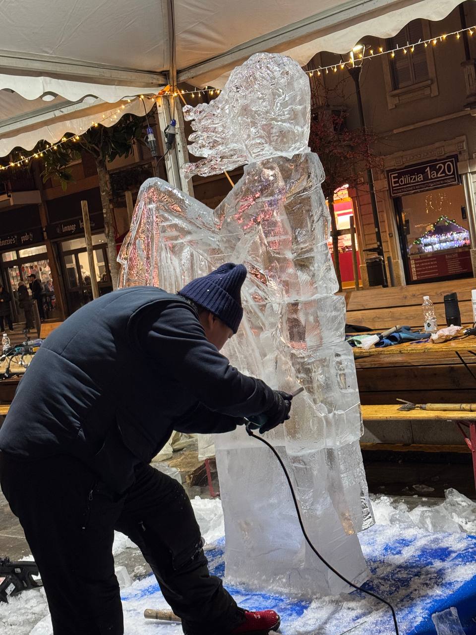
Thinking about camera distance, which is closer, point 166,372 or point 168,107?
point 166,372

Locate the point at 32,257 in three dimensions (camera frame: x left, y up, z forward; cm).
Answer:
(692, 203, 2231)

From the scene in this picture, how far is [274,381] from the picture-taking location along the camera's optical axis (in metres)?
3.08

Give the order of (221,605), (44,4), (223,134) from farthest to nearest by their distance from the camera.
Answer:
(44,4) > (223,134) > (221,605)

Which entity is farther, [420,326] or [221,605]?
[420,326]

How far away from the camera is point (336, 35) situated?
168 inches

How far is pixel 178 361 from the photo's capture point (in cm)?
208

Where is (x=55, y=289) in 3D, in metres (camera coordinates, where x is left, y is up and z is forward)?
(5.89, 0.91, 21.41)

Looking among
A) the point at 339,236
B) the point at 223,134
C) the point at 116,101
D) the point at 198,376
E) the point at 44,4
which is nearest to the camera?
the point at 198,376

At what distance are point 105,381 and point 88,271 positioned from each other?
19543 mm

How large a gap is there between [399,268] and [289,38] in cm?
1208

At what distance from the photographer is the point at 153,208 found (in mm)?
3240

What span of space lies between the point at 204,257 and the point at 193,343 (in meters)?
1.19

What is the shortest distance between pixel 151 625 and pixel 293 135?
7.41 feet

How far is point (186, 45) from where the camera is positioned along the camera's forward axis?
177 inches

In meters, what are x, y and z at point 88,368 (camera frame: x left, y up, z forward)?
(0.48, -0.16, 2.12)

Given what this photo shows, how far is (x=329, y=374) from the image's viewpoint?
2998 millimetres

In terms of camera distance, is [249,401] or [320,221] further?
[320,221]

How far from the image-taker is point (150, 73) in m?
4.79

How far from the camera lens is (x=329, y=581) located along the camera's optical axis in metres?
2.93

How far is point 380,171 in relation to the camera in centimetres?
1577

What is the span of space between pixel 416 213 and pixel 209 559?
1343cm

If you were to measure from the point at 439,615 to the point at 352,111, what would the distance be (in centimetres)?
1494
